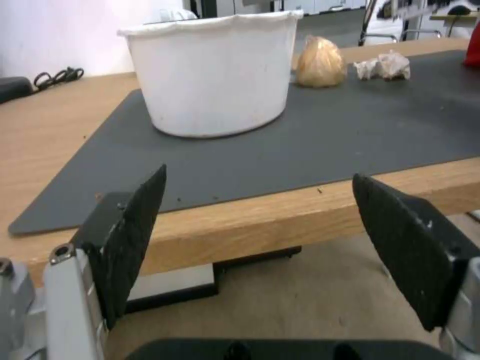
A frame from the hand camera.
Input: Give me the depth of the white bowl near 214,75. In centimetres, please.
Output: 25.0cm
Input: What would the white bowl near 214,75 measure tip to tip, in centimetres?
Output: 18.1cm
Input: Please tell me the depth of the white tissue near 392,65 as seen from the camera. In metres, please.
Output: 0.416m
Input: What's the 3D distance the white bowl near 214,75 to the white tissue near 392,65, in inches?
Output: 13.4in
